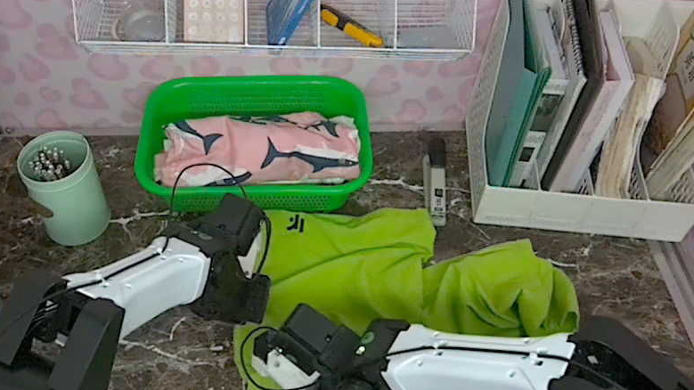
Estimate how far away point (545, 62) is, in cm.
85.7
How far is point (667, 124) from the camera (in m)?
1.057
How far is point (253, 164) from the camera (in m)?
1.020
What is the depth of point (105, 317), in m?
0.517
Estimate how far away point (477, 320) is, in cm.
94.7
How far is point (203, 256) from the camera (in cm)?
69.3
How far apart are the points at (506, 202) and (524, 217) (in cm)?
7.0
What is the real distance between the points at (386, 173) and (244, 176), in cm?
28.5
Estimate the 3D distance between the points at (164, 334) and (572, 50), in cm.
71.3
